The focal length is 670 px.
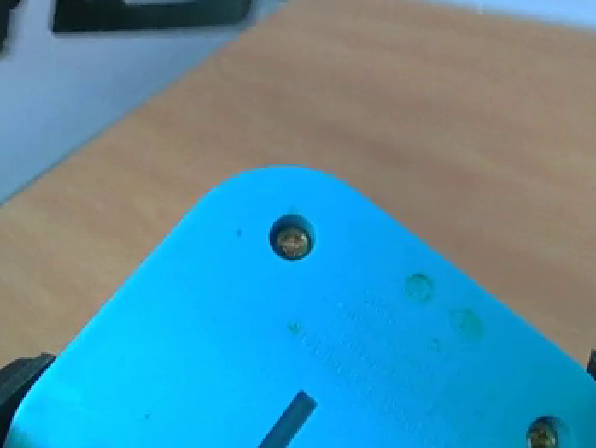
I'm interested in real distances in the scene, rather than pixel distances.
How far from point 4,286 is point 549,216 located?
39.0 centimetres

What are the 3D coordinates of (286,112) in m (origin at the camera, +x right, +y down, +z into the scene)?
(-0.010, -0.099, 0.588)

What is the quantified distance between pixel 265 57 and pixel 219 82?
0.056 m

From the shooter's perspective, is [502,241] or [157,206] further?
[157,206]

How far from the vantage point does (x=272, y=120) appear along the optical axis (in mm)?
584

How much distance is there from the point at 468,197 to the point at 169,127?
28.7 cm

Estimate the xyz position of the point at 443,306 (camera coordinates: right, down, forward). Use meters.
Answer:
(0.018, 0.010, 0.084)

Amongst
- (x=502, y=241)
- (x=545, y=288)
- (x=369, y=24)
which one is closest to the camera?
(x=545, y=288)

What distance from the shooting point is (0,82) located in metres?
0.618

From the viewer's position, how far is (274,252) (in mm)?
84

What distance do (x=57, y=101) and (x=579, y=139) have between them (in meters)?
0.487

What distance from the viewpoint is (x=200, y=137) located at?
58.8 centimetres

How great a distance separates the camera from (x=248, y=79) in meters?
0.643

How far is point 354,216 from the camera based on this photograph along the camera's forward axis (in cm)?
8.7

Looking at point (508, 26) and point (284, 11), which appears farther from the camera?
point (284, 11)

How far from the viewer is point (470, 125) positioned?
51.9 centimetres

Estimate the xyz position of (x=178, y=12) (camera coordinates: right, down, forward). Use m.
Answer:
(-0.035, -0.063, 0.195)

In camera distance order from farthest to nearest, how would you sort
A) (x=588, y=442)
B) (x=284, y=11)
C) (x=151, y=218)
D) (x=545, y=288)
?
(x=284, y=11) → (x=151, y=218) → (x=545, y=288) → (x=588, y=442)

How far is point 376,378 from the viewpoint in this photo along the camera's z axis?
0.261ft

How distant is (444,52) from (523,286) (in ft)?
0.912

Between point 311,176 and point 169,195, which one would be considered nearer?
point 311,176

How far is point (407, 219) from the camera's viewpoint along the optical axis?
1.519 ft

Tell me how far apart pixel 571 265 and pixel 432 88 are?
220 mm
